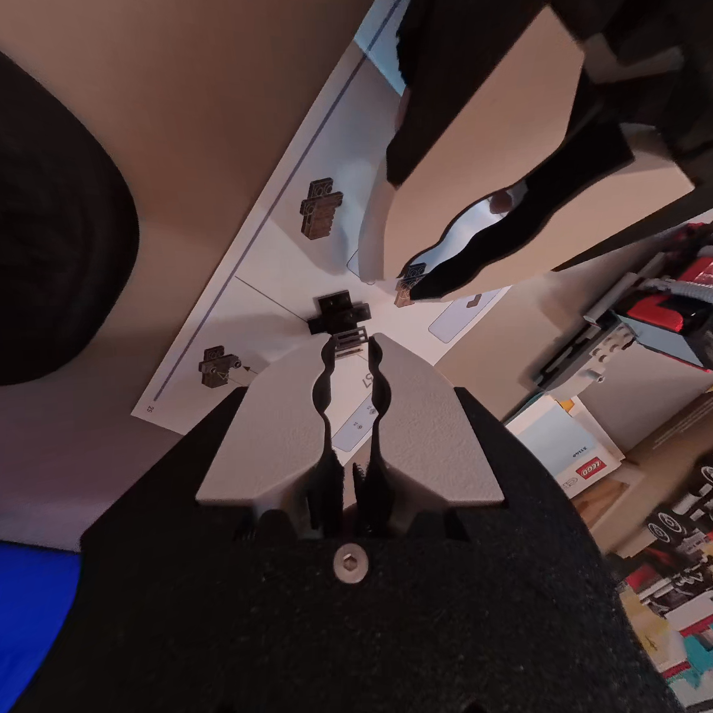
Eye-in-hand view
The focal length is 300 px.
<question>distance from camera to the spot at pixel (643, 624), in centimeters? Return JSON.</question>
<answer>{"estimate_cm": 19.8}</answer>
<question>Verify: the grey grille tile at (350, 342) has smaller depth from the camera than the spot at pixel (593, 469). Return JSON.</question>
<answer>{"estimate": true}</answer>
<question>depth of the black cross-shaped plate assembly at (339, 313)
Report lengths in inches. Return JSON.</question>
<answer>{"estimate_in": 5.9}</answer>
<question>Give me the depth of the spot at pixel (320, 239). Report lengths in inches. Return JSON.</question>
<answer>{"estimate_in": 5.5}</answer>
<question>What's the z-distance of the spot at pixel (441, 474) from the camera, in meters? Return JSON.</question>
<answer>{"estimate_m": 0.069}</answer>
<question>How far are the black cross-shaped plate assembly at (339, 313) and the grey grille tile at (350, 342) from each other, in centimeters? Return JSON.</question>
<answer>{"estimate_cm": 1.6}</answer>
